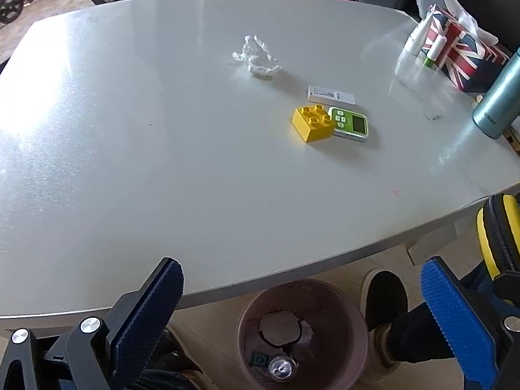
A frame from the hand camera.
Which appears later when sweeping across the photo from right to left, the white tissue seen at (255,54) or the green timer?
The white tissue
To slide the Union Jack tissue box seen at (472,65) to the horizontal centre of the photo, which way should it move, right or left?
Left
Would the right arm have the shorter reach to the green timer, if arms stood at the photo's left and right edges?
Yes
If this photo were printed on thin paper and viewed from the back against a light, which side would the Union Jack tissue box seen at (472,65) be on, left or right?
Left
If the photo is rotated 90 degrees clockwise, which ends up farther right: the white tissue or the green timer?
The white tissue
